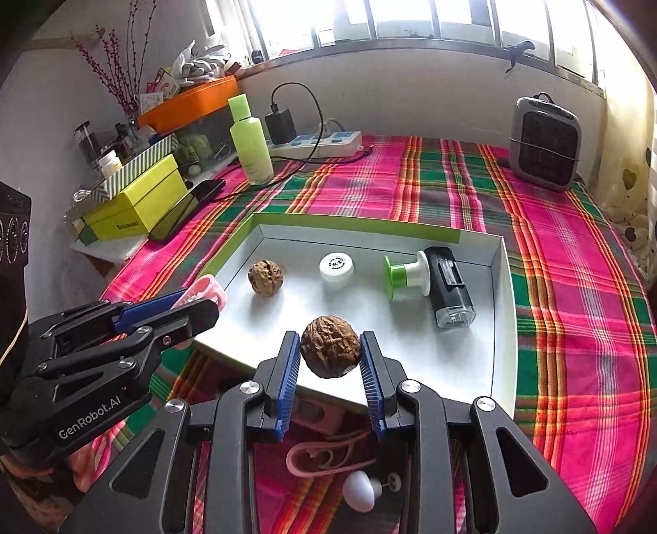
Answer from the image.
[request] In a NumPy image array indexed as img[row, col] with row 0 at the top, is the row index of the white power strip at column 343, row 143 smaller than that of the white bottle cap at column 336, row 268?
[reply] Yes.
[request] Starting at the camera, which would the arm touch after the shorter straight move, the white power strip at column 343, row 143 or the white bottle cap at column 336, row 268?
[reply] The white bottle cap.
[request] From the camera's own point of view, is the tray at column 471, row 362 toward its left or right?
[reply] Right.
